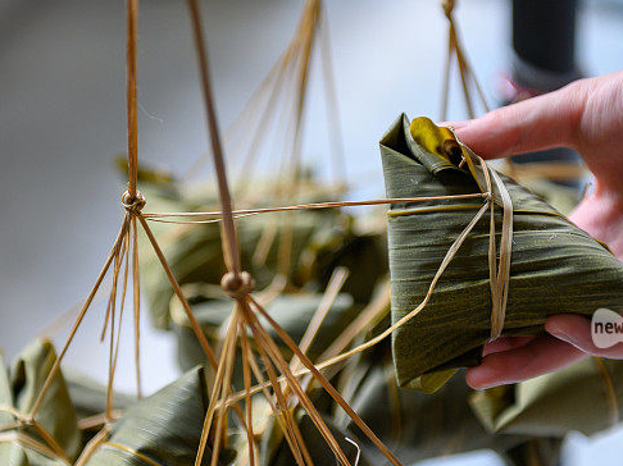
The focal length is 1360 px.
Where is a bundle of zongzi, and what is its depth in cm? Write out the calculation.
Pixel: (468, 272)
Edges: (381, 156), (589, 315)
Span in the image = sqrt((589 - 381)^2 + (315 - 156)^2) = 262 px
True span ≈ 8.3 cm
Depth = focal length * true span / span in the image = 1360 * 8.3 / 262 = 43.1 cm
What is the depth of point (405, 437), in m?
0.535
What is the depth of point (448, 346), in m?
0.446
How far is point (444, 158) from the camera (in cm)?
43.0
